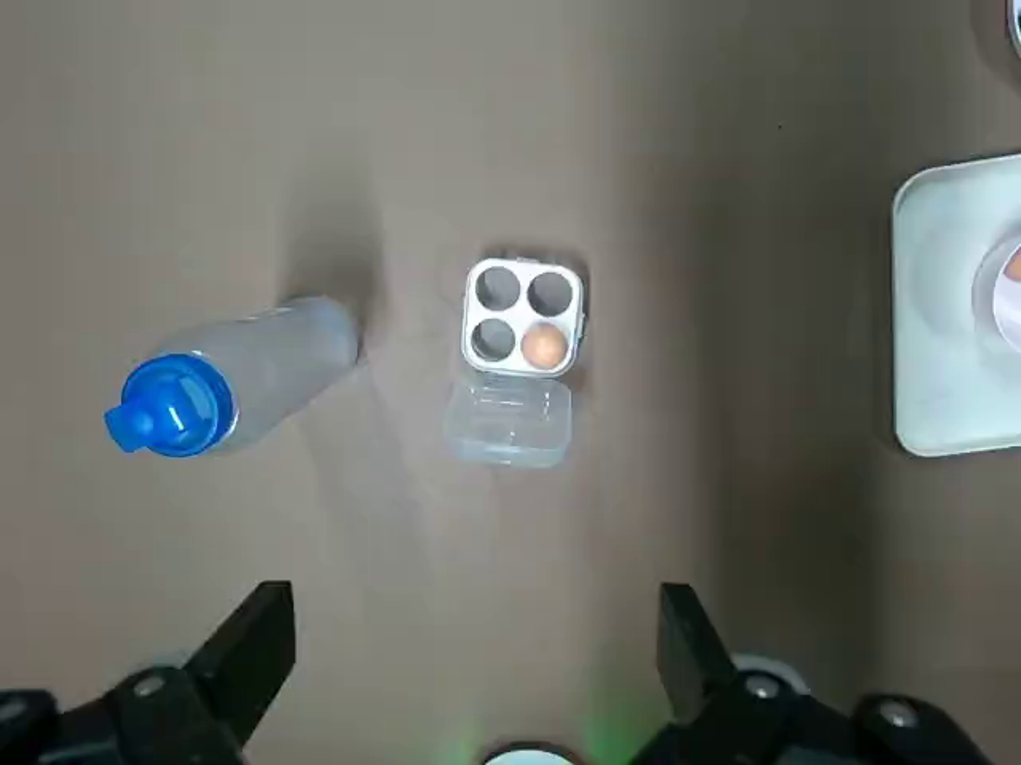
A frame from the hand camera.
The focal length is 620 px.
Operator: Would you say the spare egg is wider than 1.5 centimeters?
Options: No | Yes
Robot: Yes
Operator: Can you measure the box @ column 524, row 273 to the spare egg @ column 546, row 343?
Options: 3 centimeters | 7 centimeters
Robot: 7 centimeters
